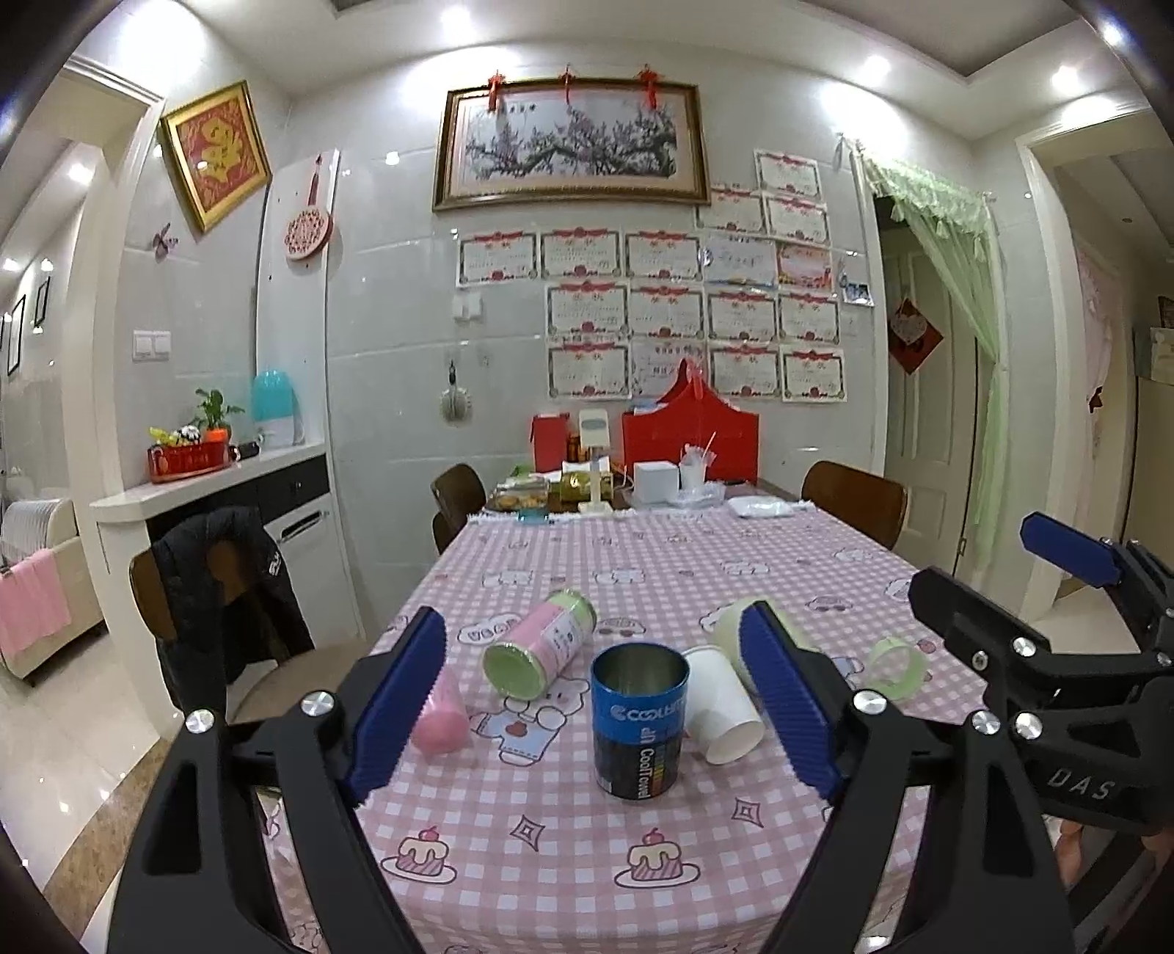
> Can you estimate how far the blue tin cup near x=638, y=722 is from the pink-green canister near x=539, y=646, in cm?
approx 16.4 cm
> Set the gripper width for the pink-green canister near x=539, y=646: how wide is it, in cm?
I'd estimate 6.3 cm.
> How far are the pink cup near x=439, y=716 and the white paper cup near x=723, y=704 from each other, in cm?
About 22.2 cm apart.
